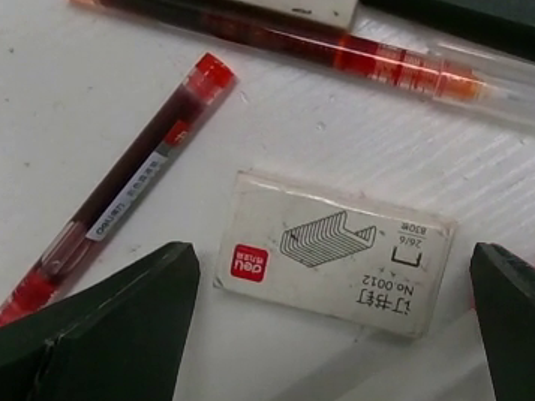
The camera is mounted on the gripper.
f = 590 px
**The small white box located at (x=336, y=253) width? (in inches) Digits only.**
1.2

